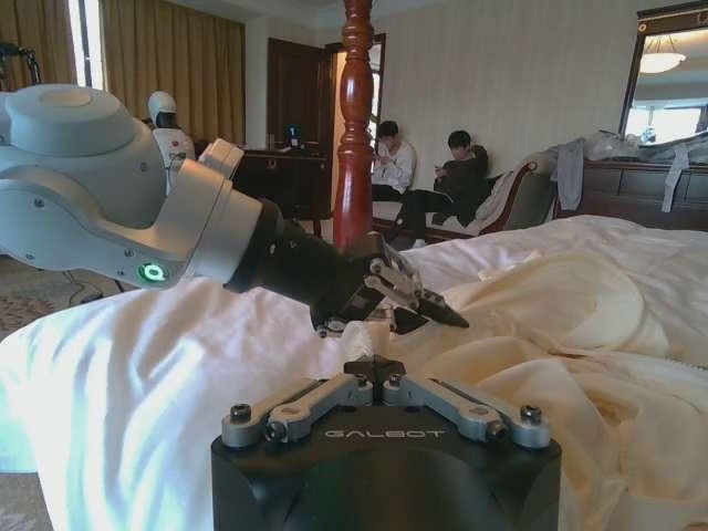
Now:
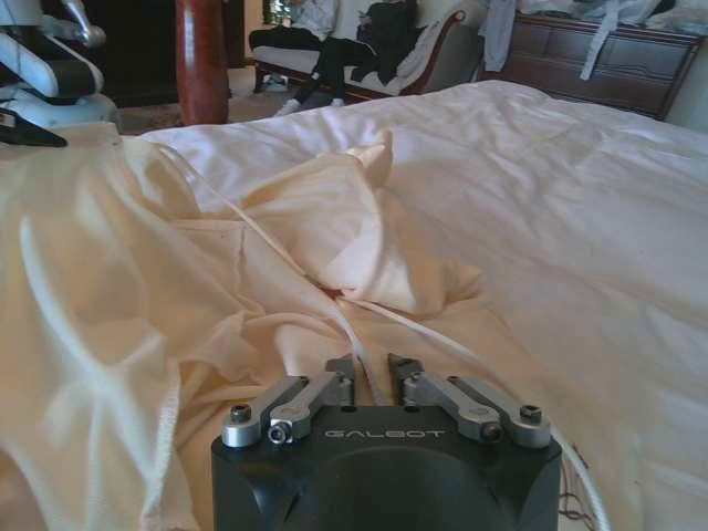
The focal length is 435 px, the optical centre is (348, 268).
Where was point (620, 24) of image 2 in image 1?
[691, 163]
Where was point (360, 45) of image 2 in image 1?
[438, 195]
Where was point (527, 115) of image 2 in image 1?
[630, 241]
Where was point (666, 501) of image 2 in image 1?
out of view
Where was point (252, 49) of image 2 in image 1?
hidden
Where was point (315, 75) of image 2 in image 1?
[400, 221]
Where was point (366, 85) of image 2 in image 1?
[447, 228]
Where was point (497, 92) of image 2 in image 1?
[592, 224]
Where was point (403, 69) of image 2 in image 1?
[481, 212]
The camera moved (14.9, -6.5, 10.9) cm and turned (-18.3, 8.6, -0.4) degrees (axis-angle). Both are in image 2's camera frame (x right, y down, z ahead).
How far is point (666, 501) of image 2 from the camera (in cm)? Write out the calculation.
In image 1: out of view, so can't triangulate
Depth ≈ 23.2 cm
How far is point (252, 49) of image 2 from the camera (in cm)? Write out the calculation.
In image 1: hidden, so can't triangulate
Depth ≈ 375.6 cm
